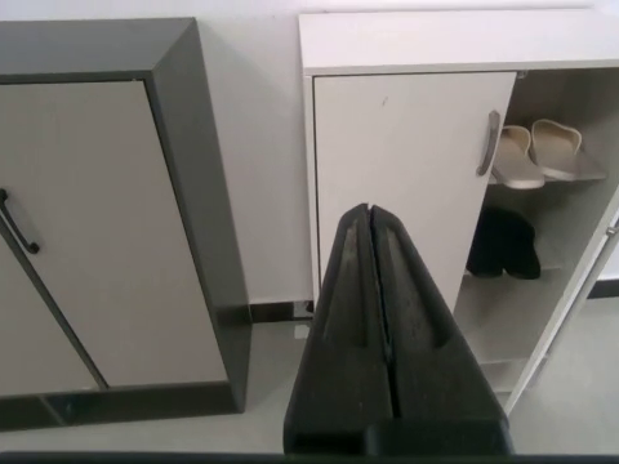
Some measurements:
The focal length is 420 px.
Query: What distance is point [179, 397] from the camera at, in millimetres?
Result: 937 millimetres from the camera.
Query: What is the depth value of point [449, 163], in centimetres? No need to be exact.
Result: Maybe 58 centimetres.
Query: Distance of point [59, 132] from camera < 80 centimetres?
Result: Yes.
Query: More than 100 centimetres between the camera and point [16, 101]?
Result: No.
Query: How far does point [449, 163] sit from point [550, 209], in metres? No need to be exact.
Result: Approximately 0.41 metres.
